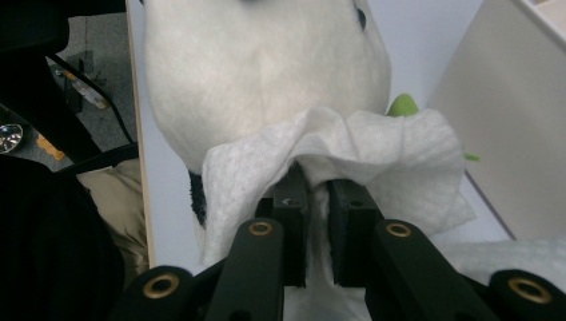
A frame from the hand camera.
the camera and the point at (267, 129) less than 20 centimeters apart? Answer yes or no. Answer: yes
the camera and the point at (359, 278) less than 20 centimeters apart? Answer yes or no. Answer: yes
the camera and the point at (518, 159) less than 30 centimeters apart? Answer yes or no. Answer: yes
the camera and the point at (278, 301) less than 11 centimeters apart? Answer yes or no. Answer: yes
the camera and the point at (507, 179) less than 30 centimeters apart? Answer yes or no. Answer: yes
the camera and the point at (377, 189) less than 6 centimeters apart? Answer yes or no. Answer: no
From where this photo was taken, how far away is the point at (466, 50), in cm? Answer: 22.3 centimeters
